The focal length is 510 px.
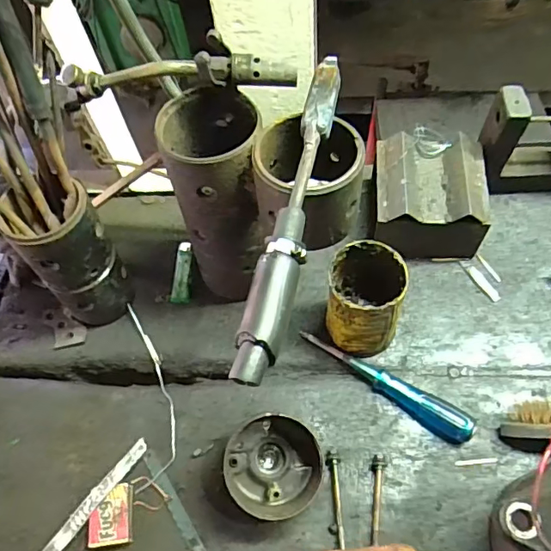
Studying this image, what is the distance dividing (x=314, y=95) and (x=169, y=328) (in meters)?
0.313

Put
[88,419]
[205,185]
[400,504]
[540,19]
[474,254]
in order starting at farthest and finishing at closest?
1. [540,19]
2. [474,254]
3. [88,419]
4. [400,504]
5. [205,185]

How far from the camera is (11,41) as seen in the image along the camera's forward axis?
38.5 cm

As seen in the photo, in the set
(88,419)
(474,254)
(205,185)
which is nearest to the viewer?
(205,185)

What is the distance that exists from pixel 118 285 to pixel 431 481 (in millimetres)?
379

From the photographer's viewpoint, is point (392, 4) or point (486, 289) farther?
point (392, 4)

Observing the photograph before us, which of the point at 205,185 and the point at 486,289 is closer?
the point at 205,185

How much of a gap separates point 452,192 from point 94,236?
1.235 feet

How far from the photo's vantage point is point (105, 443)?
53.6 centimetres

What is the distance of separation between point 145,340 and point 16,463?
0.589 ft

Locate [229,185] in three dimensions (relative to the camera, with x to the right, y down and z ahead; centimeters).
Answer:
(-3.9, -7.6, 43.4)

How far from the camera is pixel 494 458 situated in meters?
0.500

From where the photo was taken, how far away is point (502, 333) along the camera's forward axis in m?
0.559

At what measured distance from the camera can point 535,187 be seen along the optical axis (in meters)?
0.638

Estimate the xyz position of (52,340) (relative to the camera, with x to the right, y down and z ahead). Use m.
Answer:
(-0.257, 0.075, 0.596)

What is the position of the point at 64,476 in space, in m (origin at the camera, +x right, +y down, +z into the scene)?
(-0.215, 0.205, 0.526)

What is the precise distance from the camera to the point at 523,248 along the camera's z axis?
61.4 cm

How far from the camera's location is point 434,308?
1.902ft

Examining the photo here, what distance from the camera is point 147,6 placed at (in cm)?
178.6

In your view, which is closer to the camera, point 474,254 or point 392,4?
point 474,254

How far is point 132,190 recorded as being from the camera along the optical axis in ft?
2.237

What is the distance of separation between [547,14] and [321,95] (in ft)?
6.303

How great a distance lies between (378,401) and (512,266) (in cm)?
23.2
